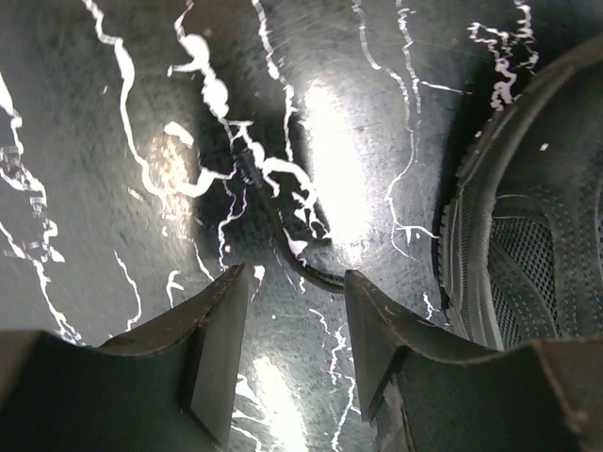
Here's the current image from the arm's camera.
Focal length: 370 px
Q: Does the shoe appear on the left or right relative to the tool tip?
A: I'm going with right.
